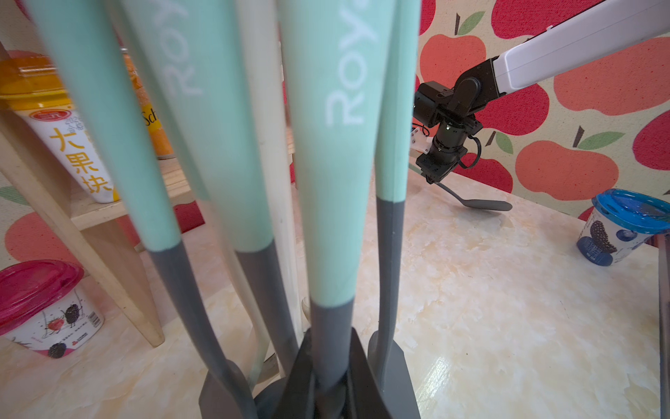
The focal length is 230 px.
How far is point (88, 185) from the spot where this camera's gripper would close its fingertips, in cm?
26.4

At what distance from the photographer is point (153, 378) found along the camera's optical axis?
0.995 ft

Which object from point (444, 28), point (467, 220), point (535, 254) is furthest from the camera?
point (444, 28)

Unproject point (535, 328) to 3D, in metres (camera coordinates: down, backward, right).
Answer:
(0.171, -0.347, 0.305)

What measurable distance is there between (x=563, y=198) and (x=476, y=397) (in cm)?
56.8

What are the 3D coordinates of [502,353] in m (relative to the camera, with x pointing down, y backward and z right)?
(0.191, -0.320, 0.236)

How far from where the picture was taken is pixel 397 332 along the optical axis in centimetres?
34.2

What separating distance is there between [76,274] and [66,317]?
0.053 meters

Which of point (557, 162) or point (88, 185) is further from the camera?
point (557, 162)

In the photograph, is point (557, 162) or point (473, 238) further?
point (557, 162)

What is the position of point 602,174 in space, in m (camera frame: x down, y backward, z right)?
(-0.064, -0.529, 0.617)

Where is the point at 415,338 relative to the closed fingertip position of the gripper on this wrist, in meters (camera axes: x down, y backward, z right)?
(0.130, -0.241, 0.122)

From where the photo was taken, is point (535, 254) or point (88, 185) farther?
point (535, 254)

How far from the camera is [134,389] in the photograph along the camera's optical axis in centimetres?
29.4

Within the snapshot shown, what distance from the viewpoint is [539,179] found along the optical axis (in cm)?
61.2

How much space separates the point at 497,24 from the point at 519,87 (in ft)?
1.246

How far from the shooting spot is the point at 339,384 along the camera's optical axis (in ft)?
0.233

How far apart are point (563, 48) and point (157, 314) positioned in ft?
2.133

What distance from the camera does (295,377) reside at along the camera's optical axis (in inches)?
2.74

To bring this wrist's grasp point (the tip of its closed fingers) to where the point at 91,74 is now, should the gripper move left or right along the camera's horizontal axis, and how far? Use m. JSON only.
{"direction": "left", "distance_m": 0.048}

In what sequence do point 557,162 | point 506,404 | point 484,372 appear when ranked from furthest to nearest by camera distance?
point 557,162, point 484,372, point 506,404

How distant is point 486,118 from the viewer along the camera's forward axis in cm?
64.2

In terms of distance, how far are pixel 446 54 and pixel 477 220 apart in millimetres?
450

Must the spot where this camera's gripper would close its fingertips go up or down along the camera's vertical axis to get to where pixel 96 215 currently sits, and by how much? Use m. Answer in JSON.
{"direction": "up", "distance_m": 0.041}

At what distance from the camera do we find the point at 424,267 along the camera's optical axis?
43.1 centimetres

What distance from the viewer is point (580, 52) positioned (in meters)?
0.268

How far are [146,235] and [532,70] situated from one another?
42.7 centimetres
